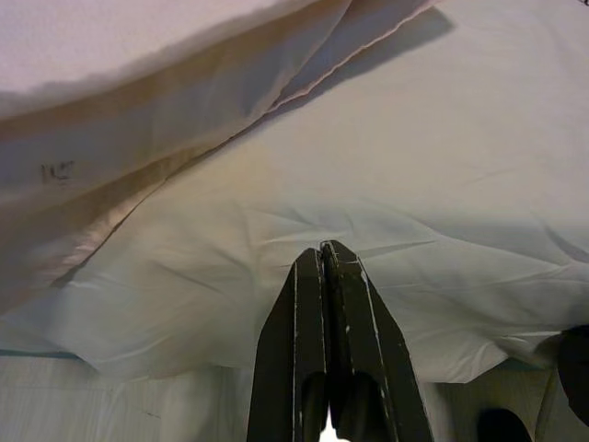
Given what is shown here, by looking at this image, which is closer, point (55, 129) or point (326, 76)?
point (55, 129)

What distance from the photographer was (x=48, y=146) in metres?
0.13

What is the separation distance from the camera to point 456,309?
238mm

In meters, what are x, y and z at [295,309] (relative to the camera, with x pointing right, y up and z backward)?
(0.000, -0.018, -0.077)

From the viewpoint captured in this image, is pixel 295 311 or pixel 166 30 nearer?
pixel 295 311

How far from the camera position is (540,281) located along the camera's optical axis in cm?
21.4

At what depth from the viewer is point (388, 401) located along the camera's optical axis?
61mm

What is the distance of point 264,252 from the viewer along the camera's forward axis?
0.659 ft

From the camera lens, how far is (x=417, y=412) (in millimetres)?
61

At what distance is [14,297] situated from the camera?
19.9 cm

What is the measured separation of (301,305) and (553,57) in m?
0.28

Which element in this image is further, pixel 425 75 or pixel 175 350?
pixel 175 350

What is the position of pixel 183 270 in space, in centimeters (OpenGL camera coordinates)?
(-6.2, -2.8, -20.7)

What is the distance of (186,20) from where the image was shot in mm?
122

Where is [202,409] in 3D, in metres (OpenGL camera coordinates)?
(-0.133, -0.270, -0.534)

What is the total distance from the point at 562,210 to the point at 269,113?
6.63 inches

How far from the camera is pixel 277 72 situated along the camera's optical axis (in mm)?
176

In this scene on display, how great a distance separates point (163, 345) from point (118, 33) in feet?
0.70

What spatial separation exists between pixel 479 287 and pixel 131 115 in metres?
0.20

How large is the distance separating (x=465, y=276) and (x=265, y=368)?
0.18 meters

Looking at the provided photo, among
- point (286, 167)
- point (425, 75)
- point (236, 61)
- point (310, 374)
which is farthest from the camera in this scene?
point (425, 75)

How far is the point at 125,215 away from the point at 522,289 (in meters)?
0.23

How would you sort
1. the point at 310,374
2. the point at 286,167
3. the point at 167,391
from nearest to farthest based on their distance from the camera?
the point at 310,374 → the point at 286,167 → the point at 167,391
